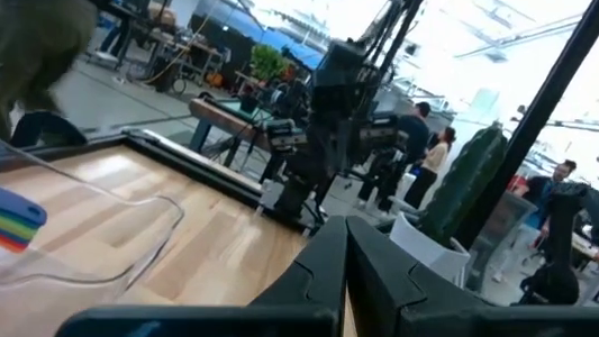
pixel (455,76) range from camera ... 4701 millimetres
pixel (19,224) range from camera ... 304 millimetres
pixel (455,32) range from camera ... 4591 millimetres
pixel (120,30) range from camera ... 5150 millimetres
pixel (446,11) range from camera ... 4539 millimetres
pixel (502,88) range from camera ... 4656 millimetres
